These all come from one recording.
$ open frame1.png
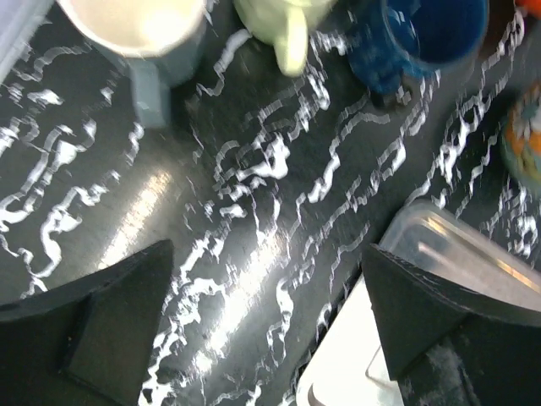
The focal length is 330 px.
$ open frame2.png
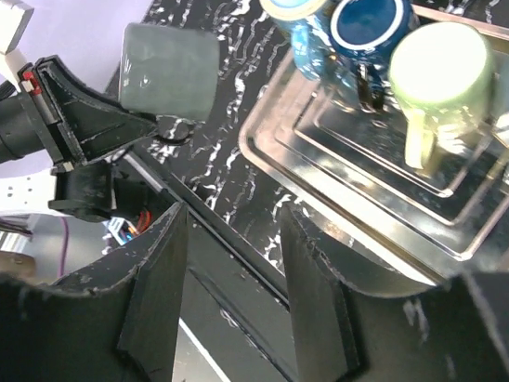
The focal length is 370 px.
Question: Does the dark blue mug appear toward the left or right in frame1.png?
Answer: right

